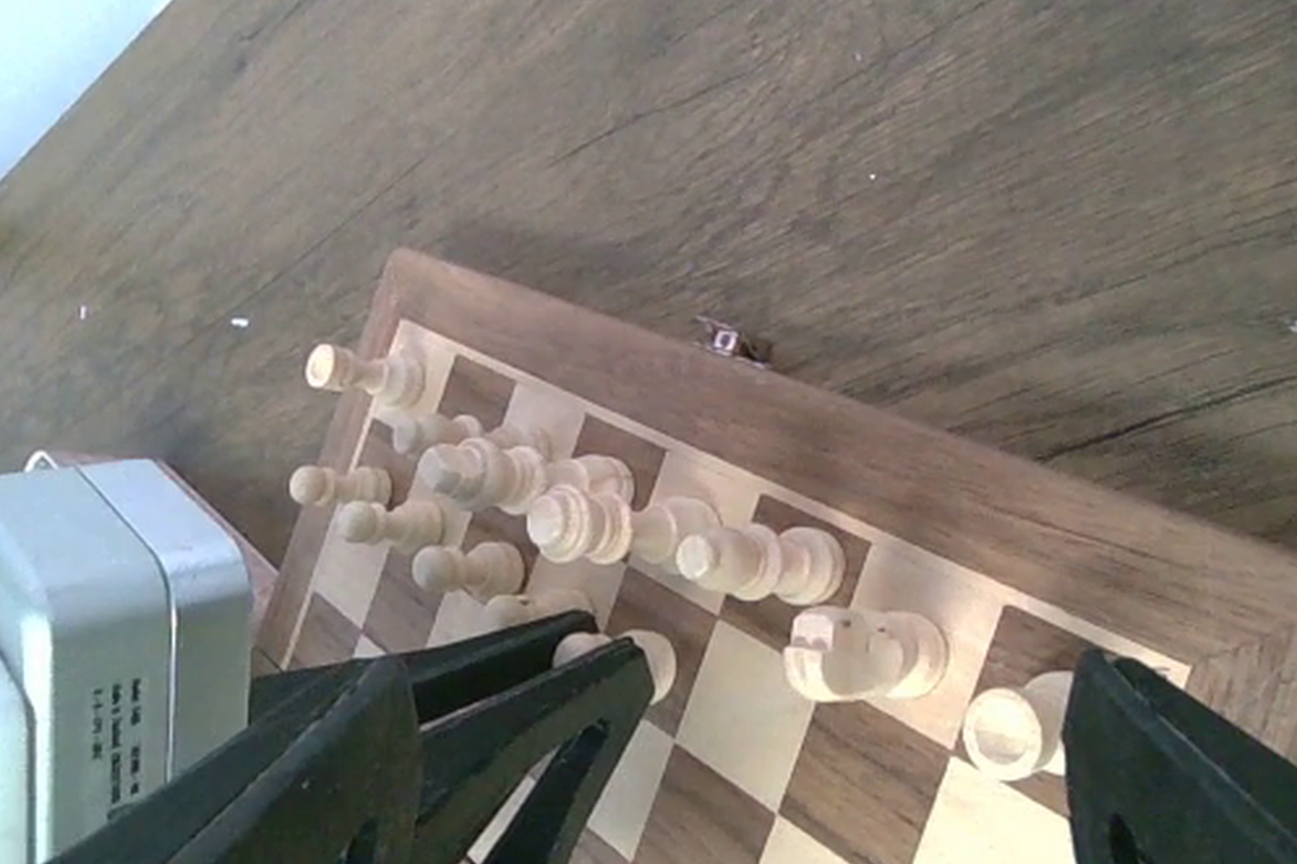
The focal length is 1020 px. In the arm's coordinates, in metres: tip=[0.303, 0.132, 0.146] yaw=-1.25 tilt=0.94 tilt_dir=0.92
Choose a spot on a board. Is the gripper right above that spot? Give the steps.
Board: at (776, 836)
Where the gripper would land: (1050, 700)
Error right in the image ≈ -0.072 m
Error up in the image ≈ -0.030 m
Image right, in the arm's axes = (cos(yaw), sin(yaw)) = (cos(-1.25), sin(-1.25)) = (0.315, -0.949)
Image up, in the arm's axes = (-sin(yaw), cos(yaw)) = (0.949, 0.315)
Move = error right * image right + error up * image up = -0.072 * (0.315, -0.949) + (-0.030) * (0.949, 0.315) = (-0.051, 0.059) m
Target = tip + move = (0.303, 0.132) + (-0.051, 0.059) = (0.252, 0.191) m
Distance to move = sqrt((-0.051)^2 + 0.059^2) = 0.078 m
Lined up (within 0.02 m)? 0.078 >= 0.02, so no
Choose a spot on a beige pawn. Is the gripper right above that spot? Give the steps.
Beige pawn: at (314, 486)
Where the gripper would land: (1050, 700)
Error right in the image ≈ -0.216 m
Error up in the image ≈ 0.053 m
Image right, in the arm's axes = (cos(yaw), sin(yaw)) = (cos(-1.25), sin(-1.25)) = (0.315, -0.949)
Image up, in the arm's axes = (-sin(yaw), cos(yaw)) = (0.949, 0.315)
Move = error right * image right + error up * image up = -0.216 * (0.315, -0.949) + 0.053 * (0.949, 0.315) = (-0.018, 0.222) m
Target = tip + move = (0.303, 0.132) + (-0.018, 0.222) = (0.285, 0.354) m
Distance to move = sqrt((-0.018)^2 + 0.222^2) = 0.223 m
Lined up (within 0.02 m)? 0.223 >= 0.02, so no
